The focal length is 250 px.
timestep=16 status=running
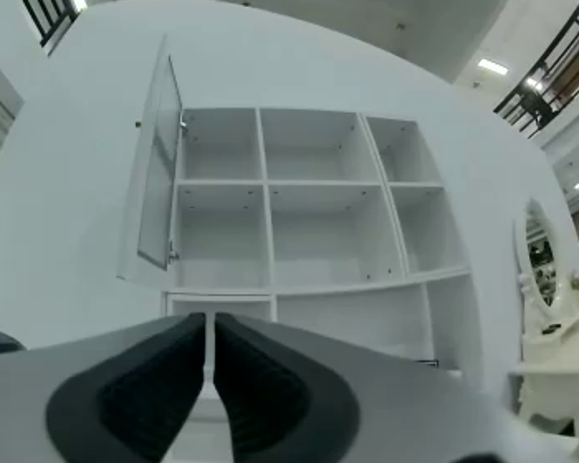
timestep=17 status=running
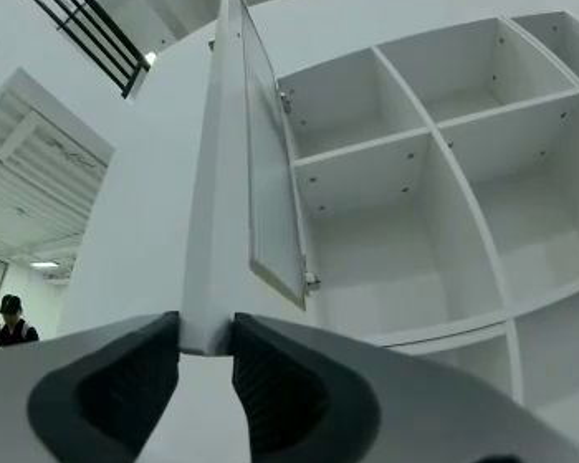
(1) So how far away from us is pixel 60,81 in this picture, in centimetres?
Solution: 87.0 centimeters.
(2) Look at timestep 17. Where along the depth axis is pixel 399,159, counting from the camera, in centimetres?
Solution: 50.0 centimeters.
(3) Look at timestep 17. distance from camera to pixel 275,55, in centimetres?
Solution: 114.3 centimeters.
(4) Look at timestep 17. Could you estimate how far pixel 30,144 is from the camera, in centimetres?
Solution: 126.6 centimeters.
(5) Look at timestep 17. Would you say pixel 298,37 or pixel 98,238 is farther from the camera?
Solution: Pixel 298,37.
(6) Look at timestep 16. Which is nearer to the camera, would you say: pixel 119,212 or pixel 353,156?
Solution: Pixel 119,212.
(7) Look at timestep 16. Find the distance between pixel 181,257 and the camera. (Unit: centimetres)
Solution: 84.5 centimeters.
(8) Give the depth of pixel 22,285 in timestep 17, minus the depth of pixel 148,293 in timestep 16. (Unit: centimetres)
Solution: 267.5 centimeters.
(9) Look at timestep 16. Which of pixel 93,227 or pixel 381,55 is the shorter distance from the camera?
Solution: Pixel 93,227.
